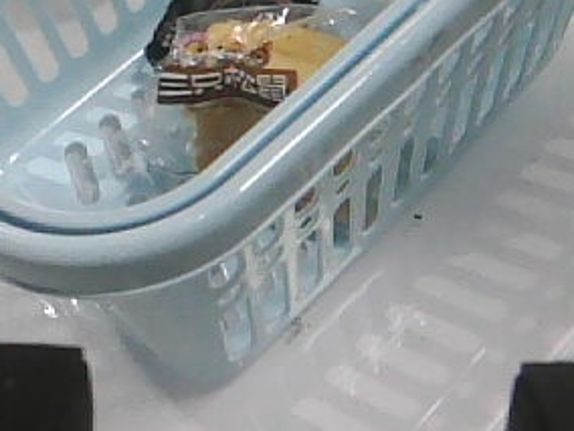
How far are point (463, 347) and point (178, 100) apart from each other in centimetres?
15.9

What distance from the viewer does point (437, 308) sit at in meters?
0.432

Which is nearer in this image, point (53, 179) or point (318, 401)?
point (318, 401)

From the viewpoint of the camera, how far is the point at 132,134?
48.5 cm

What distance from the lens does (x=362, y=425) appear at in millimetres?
410

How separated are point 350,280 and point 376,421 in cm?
6.5

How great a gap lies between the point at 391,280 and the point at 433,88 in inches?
4.25

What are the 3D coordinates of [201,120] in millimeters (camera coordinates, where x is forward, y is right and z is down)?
(411, -36, -39)

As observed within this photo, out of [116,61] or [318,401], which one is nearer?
[318,401]

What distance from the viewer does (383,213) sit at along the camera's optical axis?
0.422 metres

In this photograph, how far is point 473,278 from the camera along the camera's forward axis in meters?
0.437

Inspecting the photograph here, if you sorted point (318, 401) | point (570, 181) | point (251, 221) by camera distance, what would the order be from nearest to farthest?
point (251, 221), point (318, 401), point (570, 181)

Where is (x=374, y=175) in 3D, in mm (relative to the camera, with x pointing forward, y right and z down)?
(377, 34, -15)

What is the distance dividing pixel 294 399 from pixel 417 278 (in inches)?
3.03

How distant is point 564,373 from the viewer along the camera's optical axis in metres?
0.108

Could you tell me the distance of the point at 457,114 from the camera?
1.357 feet

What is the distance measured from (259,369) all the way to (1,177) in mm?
158

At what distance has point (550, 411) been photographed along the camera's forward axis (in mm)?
101

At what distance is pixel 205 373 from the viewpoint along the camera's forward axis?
409 mm

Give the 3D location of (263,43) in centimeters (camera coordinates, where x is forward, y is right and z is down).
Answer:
(38.7, -0.9, -6.7)

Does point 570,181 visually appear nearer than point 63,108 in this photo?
Yes

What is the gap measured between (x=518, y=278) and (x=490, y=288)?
0.53 inches

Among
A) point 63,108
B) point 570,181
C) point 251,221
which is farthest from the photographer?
point 63,108
